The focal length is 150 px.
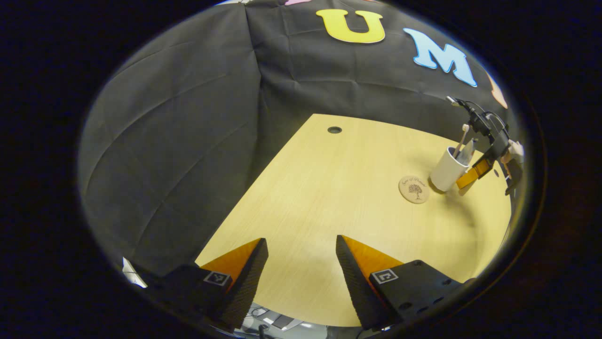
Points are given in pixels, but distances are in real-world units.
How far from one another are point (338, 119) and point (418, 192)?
21.54 inches

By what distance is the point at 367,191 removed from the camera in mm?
373

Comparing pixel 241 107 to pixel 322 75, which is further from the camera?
pixel 241 107

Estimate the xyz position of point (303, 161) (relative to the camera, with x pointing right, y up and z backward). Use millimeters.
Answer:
(12, 40, -505)

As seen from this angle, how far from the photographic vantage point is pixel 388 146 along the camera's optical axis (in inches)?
19.49

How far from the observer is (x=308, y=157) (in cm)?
51.9

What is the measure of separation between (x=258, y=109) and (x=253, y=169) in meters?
0.474

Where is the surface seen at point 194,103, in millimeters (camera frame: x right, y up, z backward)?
(-490, 361, -495)

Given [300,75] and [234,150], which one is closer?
[300,75]

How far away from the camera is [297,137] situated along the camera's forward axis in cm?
62.9

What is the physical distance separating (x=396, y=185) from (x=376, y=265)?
0.363 m

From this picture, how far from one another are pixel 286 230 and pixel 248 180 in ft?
2.543

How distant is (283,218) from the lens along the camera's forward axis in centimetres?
35.5

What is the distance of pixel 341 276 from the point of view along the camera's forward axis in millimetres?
224

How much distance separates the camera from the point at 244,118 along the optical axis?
811 mm

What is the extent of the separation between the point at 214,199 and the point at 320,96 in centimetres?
89.5

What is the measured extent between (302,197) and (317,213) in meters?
0.067

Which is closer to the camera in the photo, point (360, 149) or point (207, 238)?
point (360, 149)

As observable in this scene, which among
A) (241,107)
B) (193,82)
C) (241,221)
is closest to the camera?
(241,221)

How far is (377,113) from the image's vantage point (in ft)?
2.064

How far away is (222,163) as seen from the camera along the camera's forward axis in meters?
0.779

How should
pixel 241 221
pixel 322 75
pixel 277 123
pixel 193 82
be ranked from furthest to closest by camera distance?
pixel 277 123, pixel 322 75, pixel 193 82, pixel 241 221

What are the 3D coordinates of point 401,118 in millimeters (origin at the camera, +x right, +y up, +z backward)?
(508, 303, -584)
